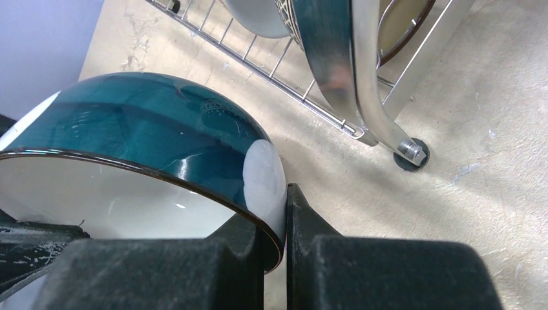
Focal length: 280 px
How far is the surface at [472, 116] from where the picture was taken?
The depth is 0.18 m.
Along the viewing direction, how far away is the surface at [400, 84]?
I'd say 0.14 m.
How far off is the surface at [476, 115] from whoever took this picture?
Somewhere near 0.18 m.
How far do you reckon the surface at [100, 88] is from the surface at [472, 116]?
They're about 0.21 m apart.
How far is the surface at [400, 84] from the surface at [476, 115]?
About 0.08 m apart.
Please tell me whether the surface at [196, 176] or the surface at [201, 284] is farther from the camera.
I think the surface at [196, 176].
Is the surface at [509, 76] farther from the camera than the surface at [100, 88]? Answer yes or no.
yes
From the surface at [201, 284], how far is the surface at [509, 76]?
My estimate is 0.22 m.
